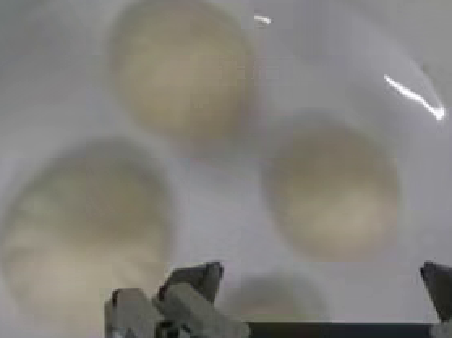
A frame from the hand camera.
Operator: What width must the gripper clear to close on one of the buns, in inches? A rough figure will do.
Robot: About 3 inches across.
